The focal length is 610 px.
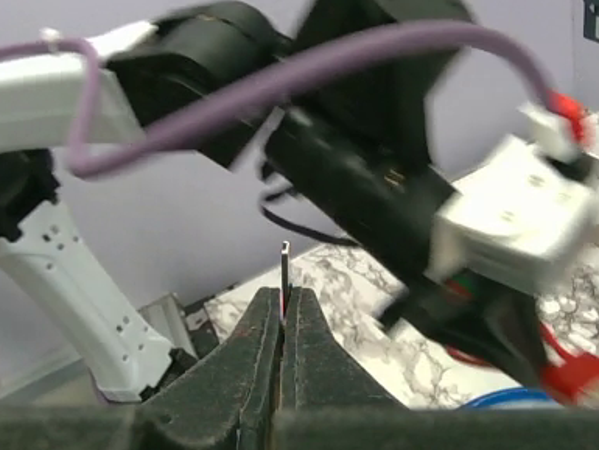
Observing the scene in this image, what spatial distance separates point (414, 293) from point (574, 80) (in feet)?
2.86

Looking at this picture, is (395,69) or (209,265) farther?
(209,265)

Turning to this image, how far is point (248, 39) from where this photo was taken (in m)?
0.31

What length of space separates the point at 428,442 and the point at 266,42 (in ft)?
1.01

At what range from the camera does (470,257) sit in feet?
0.81

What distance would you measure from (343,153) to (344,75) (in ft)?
0.14

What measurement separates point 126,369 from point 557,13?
83.1 centimetres

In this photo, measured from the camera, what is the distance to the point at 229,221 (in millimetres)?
896

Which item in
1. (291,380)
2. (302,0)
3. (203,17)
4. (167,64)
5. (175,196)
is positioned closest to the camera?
(291,380)

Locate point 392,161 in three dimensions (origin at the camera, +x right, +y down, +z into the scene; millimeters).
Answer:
(47, -32, 305)

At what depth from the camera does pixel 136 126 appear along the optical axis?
1.055 feet

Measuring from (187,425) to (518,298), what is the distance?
0.841ft

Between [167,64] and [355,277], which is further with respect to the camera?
[355,277]

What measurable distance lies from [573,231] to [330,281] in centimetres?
63.3

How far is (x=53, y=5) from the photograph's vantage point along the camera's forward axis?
0.68m

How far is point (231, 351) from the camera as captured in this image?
4.02 inches

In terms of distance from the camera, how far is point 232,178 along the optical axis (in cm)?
86.5

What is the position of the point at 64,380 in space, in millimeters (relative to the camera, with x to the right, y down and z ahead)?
(-318, 210, 832)

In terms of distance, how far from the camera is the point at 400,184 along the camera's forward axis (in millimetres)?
301

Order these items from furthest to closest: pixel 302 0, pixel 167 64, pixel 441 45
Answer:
1. pixel 302 0
2. pixel 167 64
3. pixel 441 45

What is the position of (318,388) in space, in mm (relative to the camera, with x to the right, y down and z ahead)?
(3, 22, 84)

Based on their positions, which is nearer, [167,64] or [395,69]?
[395,69]

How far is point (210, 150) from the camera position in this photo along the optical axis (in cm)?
30.8
